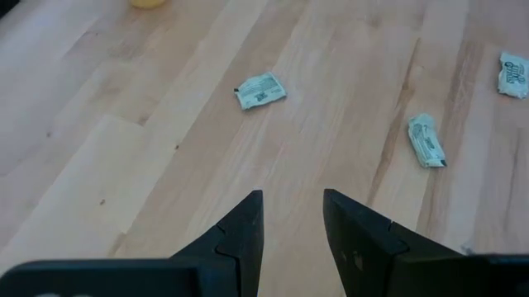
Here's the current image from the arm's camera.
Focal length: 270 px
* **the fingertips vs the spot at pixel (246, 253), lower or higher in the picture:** Higher.
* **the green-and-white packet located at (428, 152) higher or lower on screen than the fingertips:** Higher.
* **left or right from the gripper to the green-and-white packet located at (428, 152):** Right.
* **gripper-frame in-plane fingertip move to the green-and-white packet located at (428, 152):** Right 145 mm and down 33 mm.
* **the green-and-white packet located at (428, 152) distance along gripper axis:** 144 mm.
